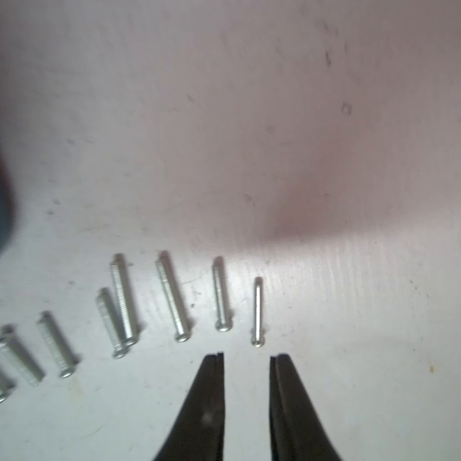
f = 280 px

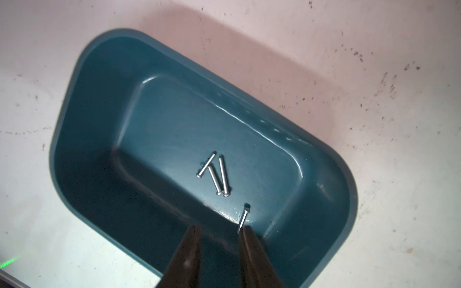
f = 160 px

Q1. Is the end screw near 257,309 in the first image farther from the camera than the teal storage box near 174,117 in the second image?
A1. nope

